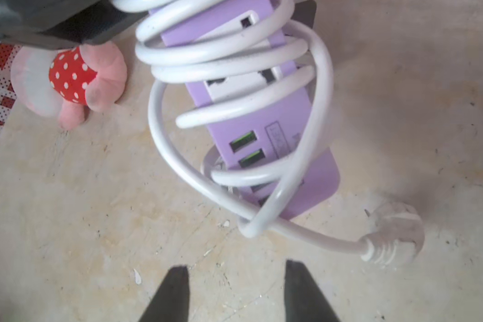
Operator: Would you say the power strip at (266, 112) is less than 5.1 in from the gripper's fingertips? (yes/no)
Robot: Yes
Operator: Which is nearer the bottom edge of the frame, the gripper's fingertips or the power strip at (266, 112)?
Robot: The gripper's fingertips
